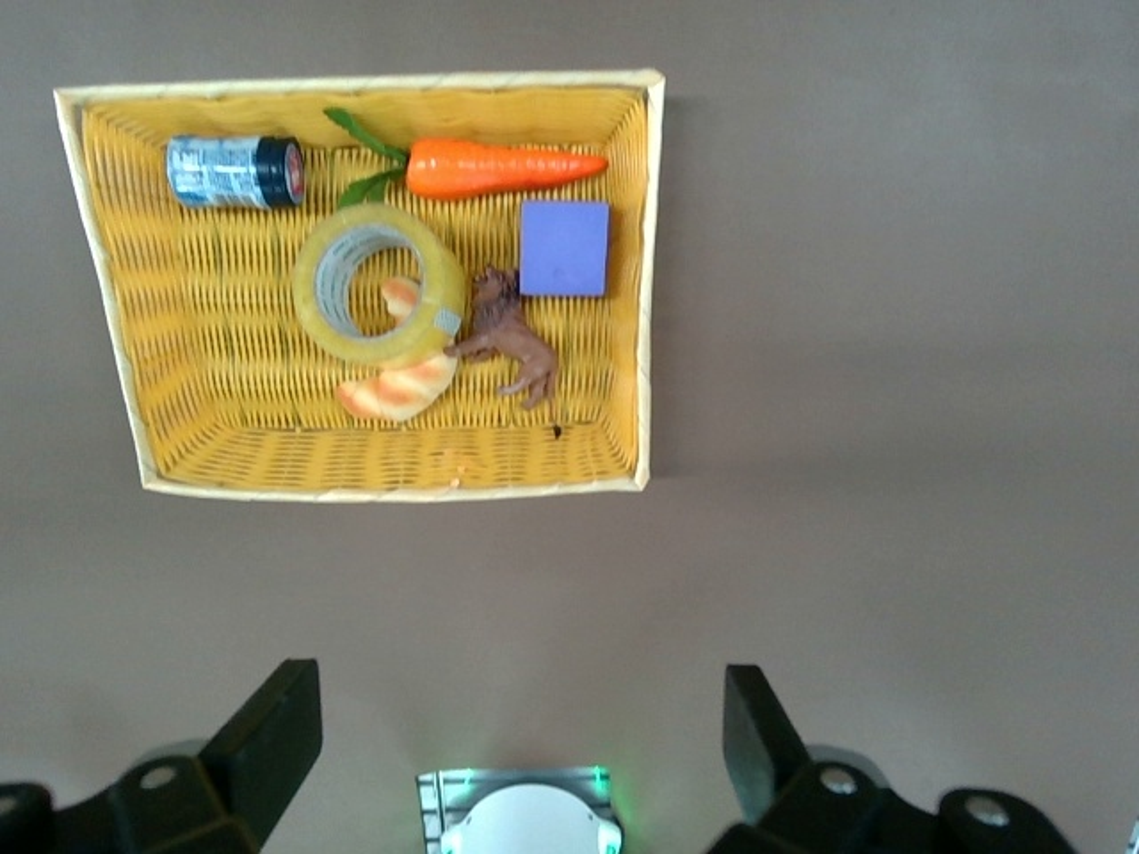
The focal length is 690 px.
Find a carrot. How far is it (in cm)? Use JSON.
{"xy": [445, 169], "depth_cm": 48.2}
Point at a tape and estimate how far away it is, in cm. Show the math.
Position in the image: (358, 232)
Endpoints: (315, 229), (437, 351)
Span in pixels = sqrt((437 - 315)^2 + (351 - 229)^2) = 173 px
Physical span ≈ 11.9 cm
Distance = focal length * physical span / span in pixels = 690 * 11.9 / 173 = 47.5 cm
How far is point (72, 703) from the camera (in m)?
0.66
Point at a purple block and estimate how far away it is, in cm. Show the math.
Position in the image: (563, 232)
Endpoints: (564, 201), (564, 296)
Span in pixels = 296 - 201 = 95 px
Physical span ≈ 6.3 cm
Distance = focal length * physical span / span in pixels = 690 * 6.3 / 95 = 45.8 cm
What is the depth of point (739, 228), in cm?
53.4
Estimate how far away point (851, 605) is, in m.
0.64
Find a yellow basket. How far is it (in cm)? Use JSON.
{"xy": [235, 413], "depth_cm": 57.0}
